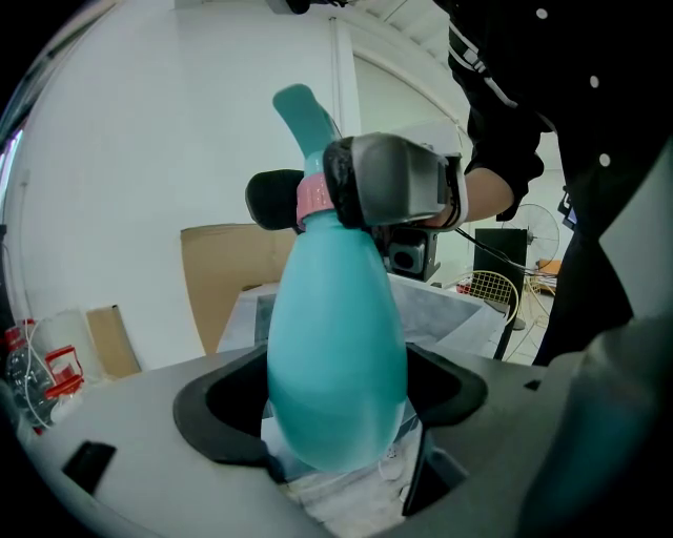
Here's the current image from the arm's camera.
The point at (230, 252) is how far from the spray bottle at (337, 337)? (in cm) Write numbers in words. Fifty-four centimetres.
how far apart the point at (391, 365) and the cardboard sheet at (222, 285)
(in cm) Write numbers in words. Fifty-eight centimetres.
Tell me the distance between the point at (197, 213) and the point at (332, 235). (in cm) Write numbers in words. Sixty centimetres.
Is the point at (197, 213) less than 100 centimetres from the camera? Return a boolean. True
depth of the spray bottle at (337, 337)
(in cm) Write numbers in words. Seven centimetres.
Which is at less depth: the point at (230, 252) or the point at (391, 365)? The point at (391, 365).
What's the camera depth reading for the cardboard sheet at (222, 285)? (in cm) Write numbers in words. Forty-seven centimetres.
